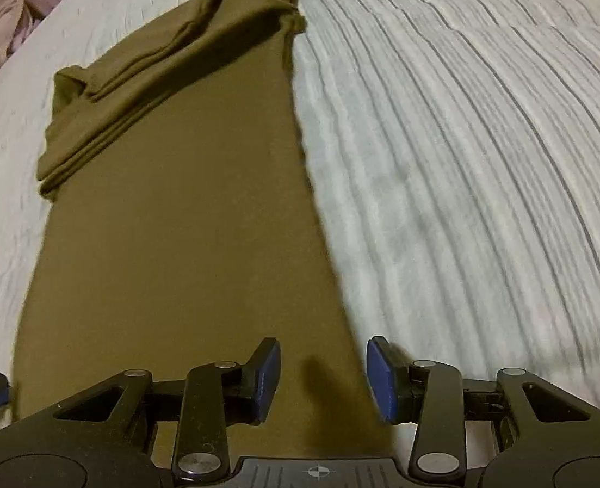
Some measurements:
Report the depth value at the spot at pixel (244, 374). I need it in centimeters. No need to be exact.
9 cm.
Camera-wise, the spot at pixel (547, 336) or the spot at pixel (469, 323), which is closer?
The spot at pixel (547, 336).
Which has more distance from the camera: the spot at pixel (538, 393) or the spot at pixel (543, 326)?
The spot at pixel (543, 326).
Camera distance of the spot at pixel (192, 431)? I need it in centimeters. No need to be exact.
6 cm.
depth of the spot at pixel (222, 7)
I need it in centimeters. No need to be exact.
32 cm.
Give me the direct distance from the spot at pixel (469, 323) to the spot at pixel (543, 326). I need it in centimeters. No need to be exact.
3 cm.
Taking depth into account, what's the distance between the spot at pixel (547, 336) and the spot at pixel (192, 431)? I need it in centimeters. No need to be exact.
14 cm.
